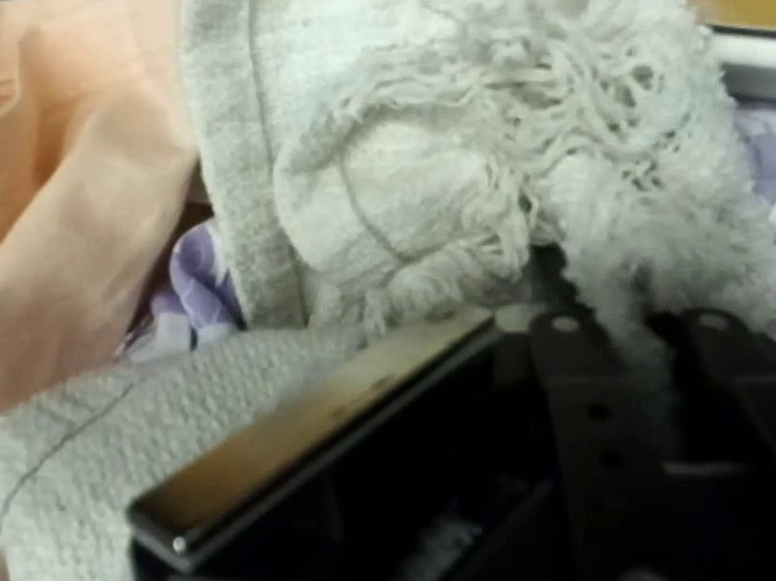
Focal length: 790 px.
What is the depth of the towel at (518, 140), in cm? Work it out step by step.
Physical size ≈ 10.6 cm
Edge pixels: (201, 156), (737, 130)
Apparent size = √((737 - 201)² + (156 - 130)²) = 537 px
Depth = focal length · physical size / apparent size = 790 · 10.6 / 537 = 15.6 cm
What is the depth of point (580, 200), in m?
0.151
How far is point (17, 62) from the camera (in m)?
0.180
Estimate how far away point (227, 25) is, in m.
0.158
